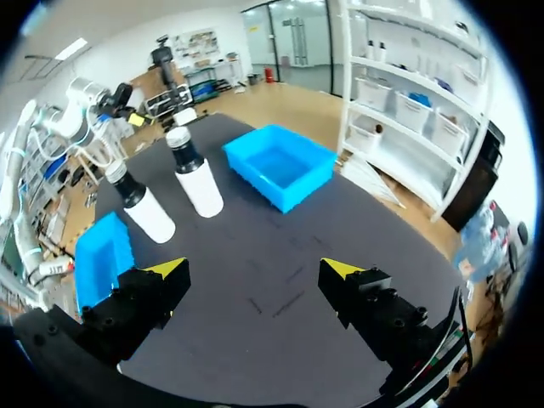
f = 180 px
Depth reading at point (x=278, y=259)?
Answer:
Estimated at 12.1 inches.
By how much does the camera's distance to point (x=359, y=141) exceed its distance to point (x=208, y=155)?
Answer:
Estimated 31.4 inches.
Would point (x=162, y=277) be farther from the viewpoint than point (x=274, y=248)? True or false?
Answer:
false
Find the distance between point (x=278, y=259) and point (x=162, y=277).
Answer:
Estimated: 10.0 inches.
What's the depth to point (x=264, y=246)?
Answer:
Maybe 12.9 inches.
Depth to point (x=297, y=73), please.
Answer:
That's 126.1 inches.
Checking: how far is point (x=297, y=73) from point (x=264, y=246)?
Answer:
About 162.4 inches, straight-line.
